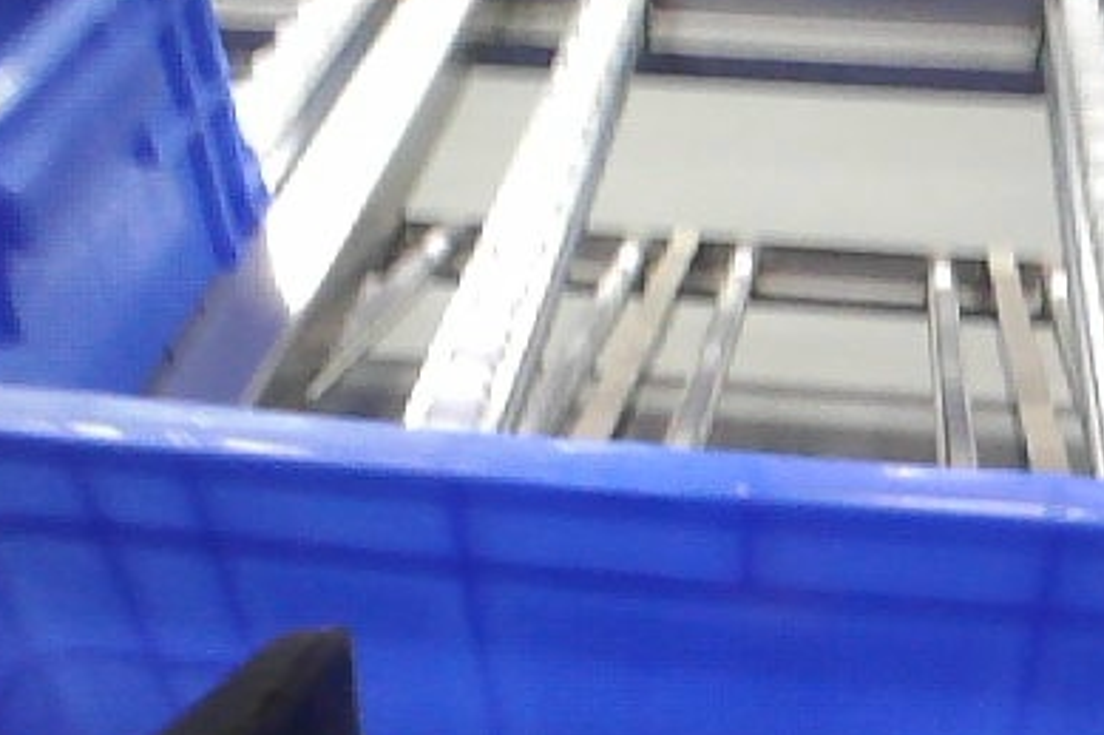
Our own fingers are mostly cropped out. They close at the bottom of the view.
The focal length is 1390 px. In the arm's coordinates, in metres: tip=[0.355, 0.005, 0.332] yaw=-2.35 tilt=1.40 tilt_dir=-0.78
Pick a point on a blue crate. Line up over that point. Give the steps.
Blue crate: at (38, 168)
Going straight down, the gripper lands: below the picture
Offset right in the picture: about -0.231 m
Offset up in the picture: about 0.346 m
Picture right, in the arm's axes = (cos(yaw), sin(yaw)) = (cos(-2.35), sin(-2.35)) = (-0.703, -0.711)
Picture up, in the arm's axes = (-sin(yaw), cos(yaw)) = (0.711, -0.703)
Move = offset right * picture right + offset up * picture up = -0.231 * (-0.703, -0.711) + 0.346 * (0.711, -0.703) = (0.408, -0.079) m
Target = tip + move = (0.355, 0.005) + (0.408, -0.079) = (0.763, -0.074) m
Length of the move = sqrt(0.408^2 + (-0.079)^2) = 0.416 m
Lined up already (within 0.02 m)? 0.416 >= 0.02, so no
